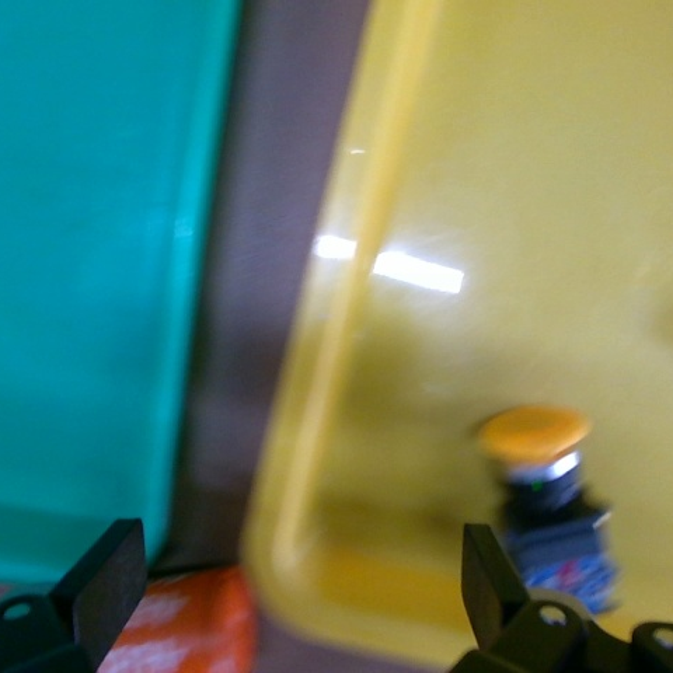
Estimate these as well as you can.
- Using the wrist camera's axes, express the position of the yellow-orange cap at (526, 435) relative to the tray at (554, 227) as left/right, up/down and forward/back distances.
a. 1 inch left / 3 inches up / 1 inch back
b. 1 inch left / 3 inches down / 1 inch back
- b
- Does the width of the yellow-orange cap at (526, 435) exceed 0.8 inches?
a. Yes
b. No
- a
